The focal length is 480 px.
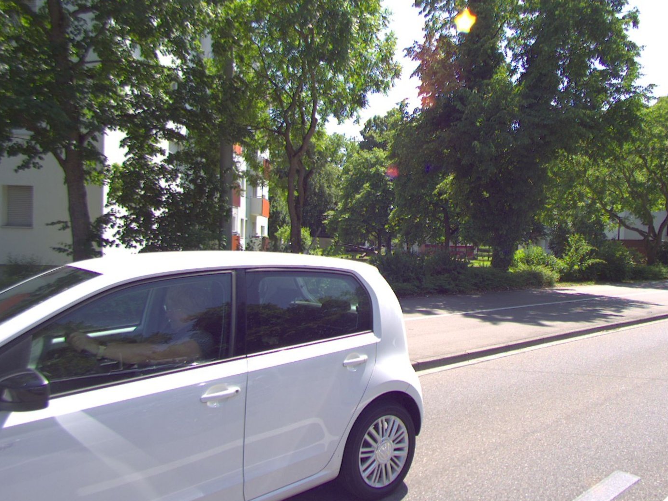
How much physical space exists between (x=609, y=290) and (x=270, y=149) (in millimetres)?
12425

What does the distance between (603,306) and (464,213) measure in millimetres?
8775

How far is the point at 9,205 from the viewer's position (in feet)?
49.0

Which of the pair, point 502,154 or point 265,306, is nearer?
point 265,306

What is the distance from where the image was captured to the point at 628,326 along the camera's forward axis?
9.54 m

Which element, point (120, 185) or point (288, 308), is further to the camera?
point (120, 185)

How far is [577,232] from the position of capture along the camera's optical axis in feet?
71.0

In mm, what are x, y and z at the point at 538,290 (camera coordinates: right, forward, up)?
(6684, 15284, -1262)

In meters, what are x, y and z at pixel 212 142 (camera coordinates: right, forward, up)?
(-3.05, 12.36, 2.62)

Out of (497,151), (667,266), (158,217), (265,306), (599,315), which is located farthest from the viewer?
(667,266)

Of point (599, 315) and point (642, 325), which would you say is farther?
point (599, 315)

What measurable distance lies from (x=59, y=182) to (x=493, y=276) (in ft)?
44.3

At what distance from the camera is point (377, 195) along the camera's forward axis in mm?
50982

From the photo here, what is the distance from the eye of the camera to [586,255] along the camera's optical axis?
2009 cm

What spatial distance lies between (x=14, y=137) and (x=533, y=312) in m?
10.6

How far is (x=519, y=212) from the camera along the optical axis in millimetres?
16593

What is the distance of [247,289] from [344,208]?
2138 inches

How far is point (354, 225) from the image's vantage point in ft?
162

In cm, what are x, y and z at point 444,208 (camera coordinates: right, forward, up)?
(843, 3597, 308)

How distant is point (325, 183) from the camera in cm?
6758

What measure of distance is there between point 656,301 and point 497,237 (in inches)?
209

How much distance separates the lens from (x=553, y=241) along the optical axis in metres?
24.0

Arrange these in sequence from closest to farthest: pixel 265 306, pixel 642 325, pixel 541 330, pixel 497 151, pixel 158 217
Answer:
pixel 265 306, pixel 541 330, pixel 642 325, pixel 158 217, pixel 497 151
